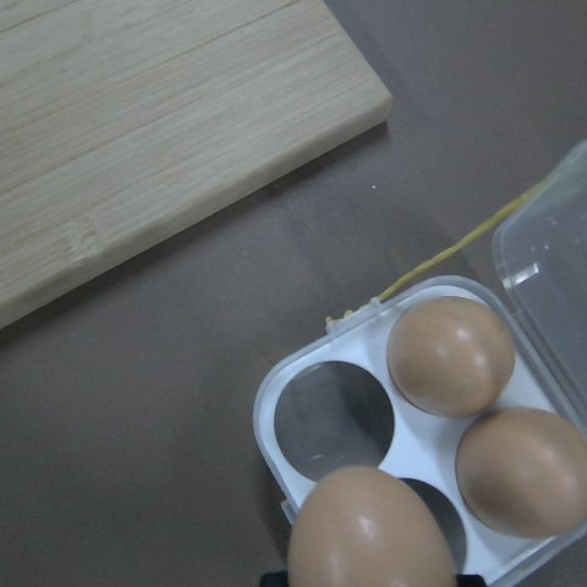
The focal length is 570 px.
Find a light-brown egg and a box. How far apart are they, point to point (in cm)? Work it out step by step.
Light-brown egg: at (368, 532), depth ≈ 13.7 cm
Box: at (268, 415), depth ≈ 19.5 cm
Offset across the image ≈ 3.5 cm
Depth offset = 19.5 - 13.7 = 5.8 cm
Straight-line distance = √(offset across the image² + depth offset²) = √(3.5² + 5.8²) = 6.8 cm
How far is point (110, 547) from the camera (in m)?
0.207
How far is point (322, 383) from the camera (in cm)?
22.8
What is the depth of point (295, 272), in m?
0.242
